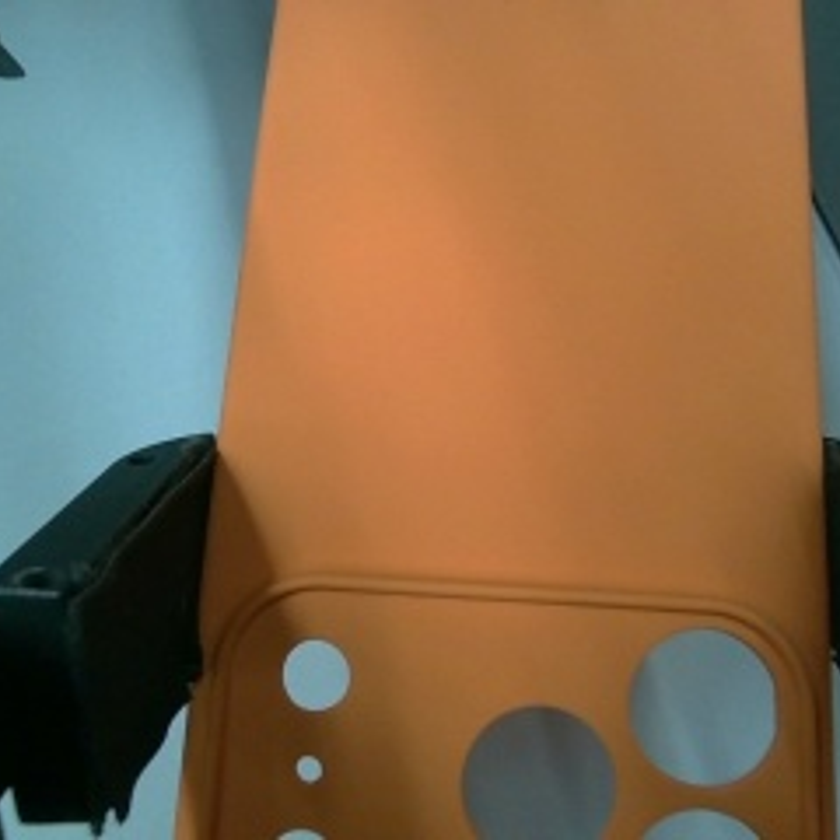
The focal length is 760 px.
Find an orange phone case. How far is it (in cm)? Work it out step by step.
Location: (519, 502)
Edge pixels: (225, 420), (817, 420)
Size in the image = 817 - 225 = 592 px
Physical size ~ 6.3 cm
Depth = focal length * physical size / size in the image = 760 * 6.3 / 592 = 8.1 cm
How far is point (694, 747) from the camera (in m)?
0.135
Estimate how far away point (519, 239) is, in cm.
8.5
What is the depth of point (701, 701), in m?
0.137
